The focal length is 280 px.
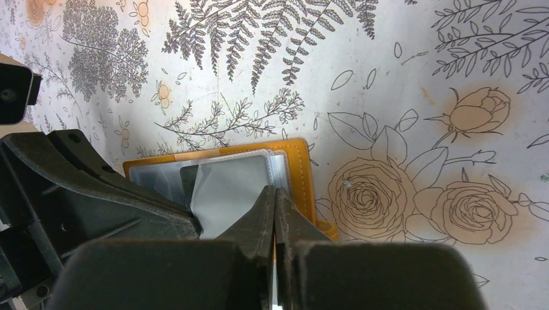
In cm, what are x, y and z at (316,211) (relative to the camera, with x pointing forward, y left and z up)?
(14.6, -2.1, -2.8)

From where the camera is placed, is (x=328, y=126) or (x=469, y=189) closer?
(x=469, y=189)

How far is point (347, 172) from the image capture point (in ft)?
0.44

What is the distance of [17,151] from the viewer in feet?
0.51

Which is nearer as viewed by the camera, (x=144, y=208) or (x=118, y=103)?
(x=144, y=208)

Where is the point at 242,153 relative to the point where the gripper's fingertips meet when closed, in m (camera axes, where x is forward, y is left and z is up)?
(0.013, 0.019, 0.021)

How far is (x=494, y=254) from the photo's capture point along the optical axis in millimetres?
109

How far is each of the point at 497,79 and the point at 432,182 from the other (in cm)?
4.5

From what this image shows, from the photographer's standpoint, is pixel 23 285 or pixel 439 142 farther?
pixel 23 285

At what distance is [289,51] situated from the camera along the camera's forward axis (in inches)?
5.59

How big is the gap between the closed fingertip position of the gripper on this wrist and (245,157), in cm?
2.9

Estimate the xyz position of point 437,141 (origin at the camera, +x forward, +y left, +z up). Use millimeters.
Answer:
(113, -65, 7)

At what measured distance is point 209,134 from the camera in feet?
0.58

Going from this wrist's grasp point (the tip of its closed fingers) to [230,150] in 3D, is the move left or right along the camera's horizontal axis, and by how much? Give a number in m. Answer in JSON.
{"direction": "left", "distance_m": 0.028}

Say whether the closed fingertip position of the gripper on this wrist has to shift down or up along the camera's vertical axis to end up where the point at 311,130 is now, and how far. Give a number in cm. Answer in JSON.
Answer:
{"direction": "up", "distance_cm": 3.2}

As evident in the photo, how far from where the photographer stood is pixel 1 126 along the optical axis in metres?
0.18

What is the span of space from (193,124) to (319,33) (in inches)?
3.88

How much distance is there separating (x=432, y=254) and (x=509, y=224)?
10.1cm

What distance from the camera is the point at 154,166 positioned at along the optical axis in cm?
20.4

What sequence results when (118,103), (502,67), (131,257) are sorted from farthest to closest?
1. (118,103)
2. (502,67)
3. (131,257)

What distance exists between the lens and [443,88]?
110 millimetres

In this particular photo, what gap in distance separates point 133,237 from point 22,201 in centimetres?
6.3

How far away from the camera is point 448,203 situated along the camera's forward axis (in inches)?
4.50

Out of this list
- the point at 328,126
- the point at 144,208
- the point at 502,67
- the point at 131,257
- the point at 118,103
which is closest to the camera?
the point at 131,257

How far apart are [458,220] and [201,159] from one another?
0.467 ft

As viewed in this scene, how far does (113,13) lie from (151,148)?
0.11m

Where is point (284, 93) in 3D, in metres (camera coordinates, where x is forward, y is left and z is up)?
(0.146, -0.004, 0.034)
